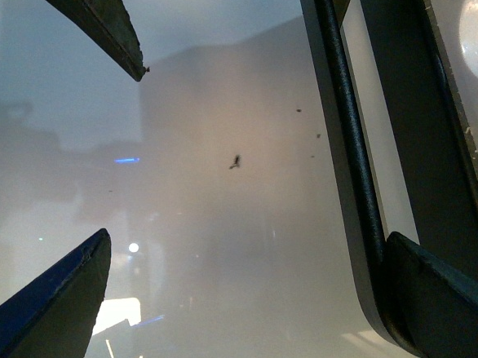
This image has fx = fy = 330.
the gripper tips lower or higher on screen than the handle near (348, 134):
lower
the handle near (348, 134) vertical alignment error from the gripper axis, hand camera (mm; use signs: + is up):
30
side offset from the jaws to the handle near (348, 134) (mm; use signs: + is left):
-32
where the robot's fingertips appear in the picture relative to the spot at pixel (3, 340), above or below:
above
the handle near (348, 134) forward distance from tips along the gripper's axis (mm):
15
